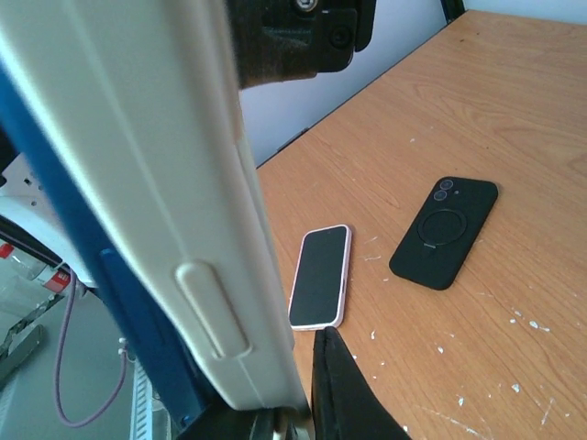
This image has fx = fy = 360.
(1) The spot at pixel (536, 182) is how far from the camera, in millimeters? Use a full sentence.
Solution: The distance from the camera to the spot at pixel (536, 182) is 403mm.
(2) Tell me the distance between the camera and the spot at pixel (269, 162). Measure in millimeters. Use a full sentence.
Solution: The camera's distance to the spot at pixel (269, 162) comes out to 746mm.
(3) what depth is the spot at pixel (259, 93) at
Measure in millimeters. Use a full sentence.
Solution: In camera coordinates, the spot at pixel (259, 93) has a depth of 749mm.
(4) What's the distance to the spot at pixel (71, 341) from the camera position, in millimeters? Use a full sentence.
Solution: The spot at pixel (71, 341) lies at roughly 722mm from the camera.
(5) Length of the straight line joining the spot at pixel (536, 182) and the spot at pixel (565, 349), in millimeters? Use a full sentence.
Solution: The segment joining the spot at pixel (536, 182) and the spot at pixel (565, 349) has a length of 190mm.
